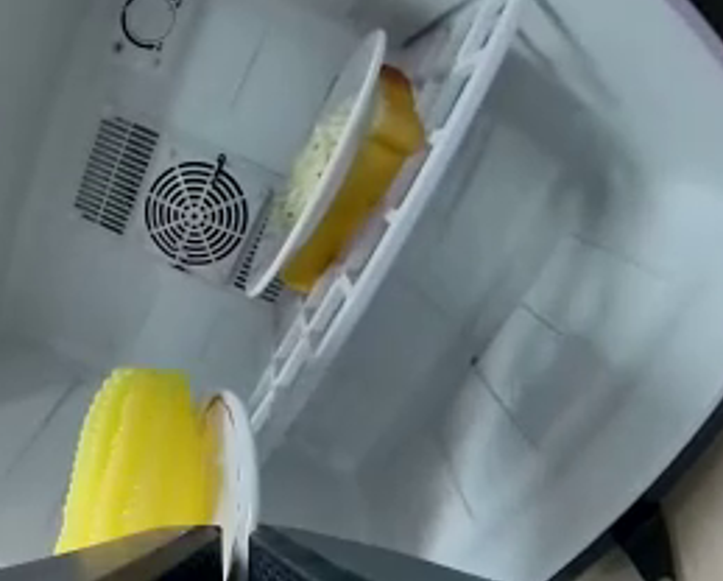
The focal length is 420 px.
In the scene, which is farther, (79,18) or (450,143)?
(79,18)

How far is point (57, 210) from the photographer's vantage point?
0.27m

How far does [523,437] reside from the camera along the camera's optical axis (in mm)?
269

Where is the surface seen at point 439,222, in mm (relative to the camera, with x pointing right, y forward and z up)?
(60, 334, 52)

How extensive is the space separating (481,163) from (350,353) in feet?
0.59

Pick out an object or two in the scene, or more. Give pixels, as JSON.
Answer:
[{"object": "corn", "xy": [135, 453]}]

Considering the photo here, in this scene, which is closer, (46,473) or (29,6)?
(29,6)

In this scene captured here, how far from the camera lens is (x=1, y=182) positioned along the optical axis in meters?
0.21

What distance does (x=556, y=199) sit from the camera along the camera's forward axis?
12.64 inches

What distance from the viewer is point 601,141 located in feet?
0.81

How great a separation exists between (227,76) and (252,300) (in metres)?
0.17

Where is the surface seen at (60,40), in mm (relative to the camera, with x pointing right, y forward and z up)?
(-188, 215, 177)

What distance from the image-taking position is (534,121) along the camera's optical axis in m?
0.27

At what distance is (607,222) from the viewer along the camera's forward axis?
0.28m

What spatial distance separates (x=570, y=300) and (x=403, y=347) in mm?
138

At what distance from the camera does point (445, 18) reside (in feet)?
0.67

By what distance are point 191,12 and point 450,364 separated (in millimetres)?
334
